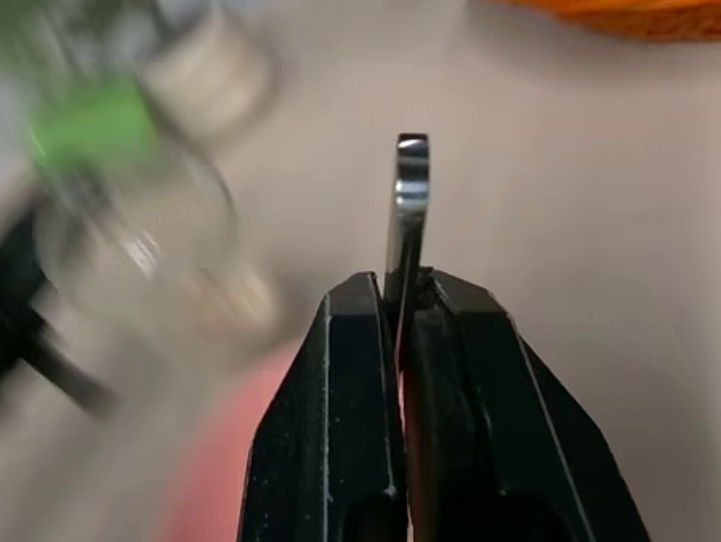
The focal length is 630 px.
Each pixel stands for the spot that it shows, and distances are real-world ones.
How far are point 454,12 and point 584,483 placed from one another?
0.409 meters

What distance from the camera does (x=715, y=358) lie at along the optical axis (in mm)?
211

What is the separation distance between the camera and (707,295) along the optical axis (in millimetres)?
224

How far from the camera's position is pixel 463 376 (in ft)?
0.228

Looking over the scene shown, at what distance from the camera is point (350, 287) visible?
86 mm

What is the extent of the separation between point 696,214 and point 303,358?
0.720 feet

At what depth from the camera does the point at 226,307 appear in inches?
10.72

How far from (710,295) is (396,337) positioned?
18.5cm

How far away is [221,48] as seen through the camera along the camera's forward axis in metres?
0.443

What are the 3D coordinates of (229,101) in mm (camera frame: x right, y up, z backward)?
(-96, 125, -459)

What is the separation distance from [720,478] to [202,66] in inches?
15.41

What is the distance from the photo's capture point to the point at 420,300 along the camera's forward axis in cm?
8.5

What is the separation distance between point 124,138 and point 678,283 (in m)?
0.361

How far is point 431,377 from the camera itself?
0.071 m

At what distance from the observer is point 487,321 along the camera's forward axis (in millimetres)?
75

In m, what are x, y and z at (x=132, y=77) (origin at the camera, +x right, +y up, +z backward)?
(-0.162, 0.137, -0.436)

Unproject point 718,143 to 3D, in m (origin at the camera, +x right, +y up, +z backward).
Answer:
(0.144, 0.051, -0.257)

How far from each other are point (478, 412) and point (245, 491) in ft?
0.080
